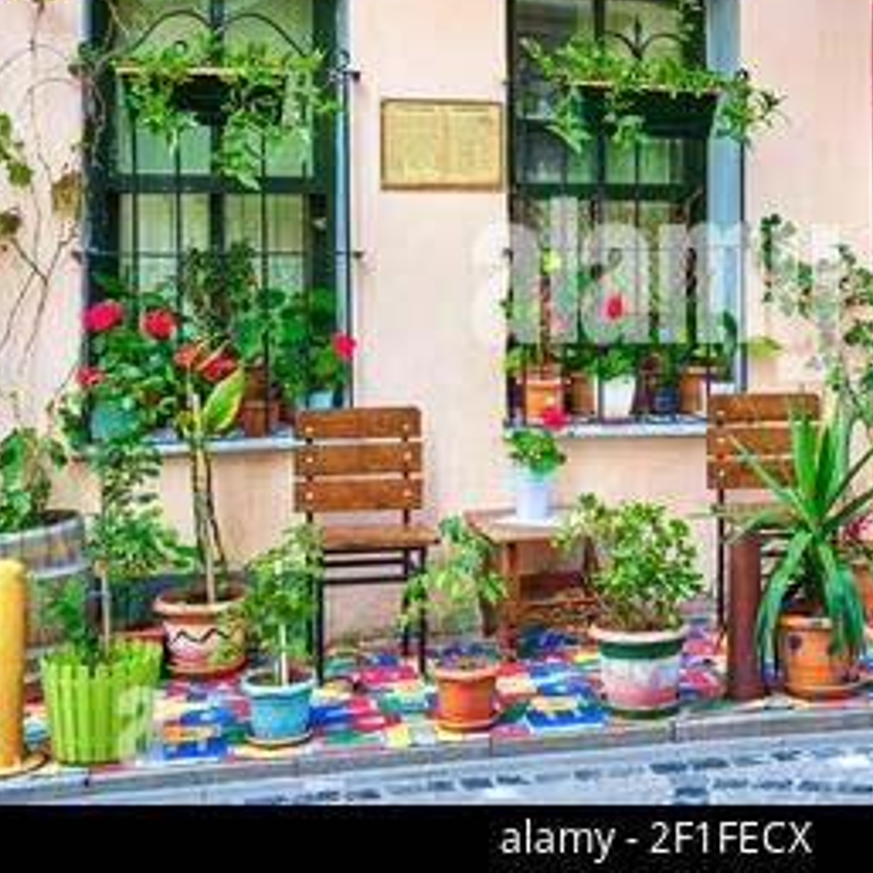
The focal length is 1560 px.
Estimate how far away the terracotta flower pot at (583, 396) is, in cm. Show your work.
Edge pixels: (581, 372), (581, 417)
Actual size ≈ 25.2 cm
Size in pixels = 417 − 372 = 45 px
Depth = focal length × actual size / size in pixels = 1560 × 25.2 / 45 = 873.6 cm
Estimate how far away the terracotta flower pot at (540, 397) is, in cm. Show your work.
Edge pixels: (533, 367), (533, 423)
Actual size ≈ 30.4 cm
Size in pixels = 423 − 367 = 56 px
Depth = focal length × actual size / size in pixels = 1560 × 30.4 / 56 = 846.9 cm
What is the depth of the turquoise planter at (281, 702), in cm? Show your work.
Edge pixels: (240, 689), (314, 689)
Actual size ≈ 29.9 cm
Size in pixels = 314 − 240 = 74 px
Depth = focal length × actual size / size in pixels = 1560 × 29.9 / 74 = 630.3 cm
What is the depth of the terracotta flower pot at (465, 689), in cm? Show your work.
Edge pixels: (465, 656), (465, 732)
Actual size ≈ 31.4 cm
Size in pixels = 732 − 656 = 76 px
Depth = focal length × actual size / size in pixels = 1560 × 31.4 / 76 = 644.5 cm
